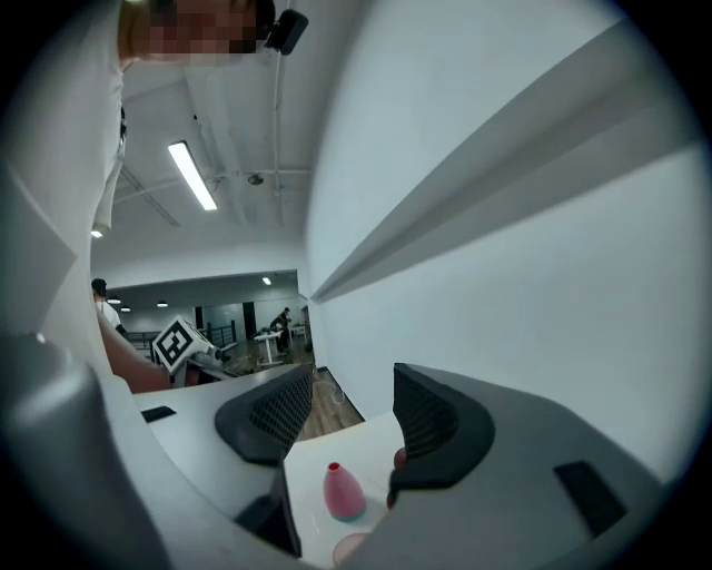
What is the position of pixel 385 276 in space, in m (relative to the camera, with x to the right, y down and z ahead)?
(0.180, -0.037, 0.904)

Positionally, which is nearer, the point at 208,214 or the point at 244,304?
the point at 208,214

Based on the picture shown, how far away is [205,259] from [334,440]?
398.6 cm

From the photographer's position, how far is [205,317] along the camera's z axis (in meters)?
3.986

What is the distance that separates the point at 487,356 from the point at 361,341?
3.388 ft

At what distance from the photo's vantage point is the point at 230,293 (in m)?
4.429

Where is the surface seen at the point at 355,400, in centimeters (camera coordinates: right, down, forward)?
(3.5, 125.6, 160.5)

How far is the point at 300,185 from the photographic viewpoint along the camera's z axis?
7.872 ft

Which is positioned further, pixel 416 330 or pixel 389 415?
pixel 416 330

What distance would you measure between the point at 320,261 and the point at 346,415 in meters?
1.765

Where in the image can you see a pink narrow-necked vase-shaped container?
(343,493)

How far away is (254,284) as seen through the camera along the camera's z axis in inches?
187.64

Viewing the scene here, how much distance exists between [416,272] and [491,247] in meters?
0.317

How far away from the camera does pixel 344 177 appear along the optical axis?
923mm

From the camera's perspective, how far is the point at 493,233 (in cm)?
35.7

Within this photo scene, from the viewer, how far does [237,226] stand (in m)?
3.220

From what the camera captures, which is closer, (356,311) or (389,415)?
(389,415)

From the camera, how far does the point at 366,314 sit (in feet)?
3.872
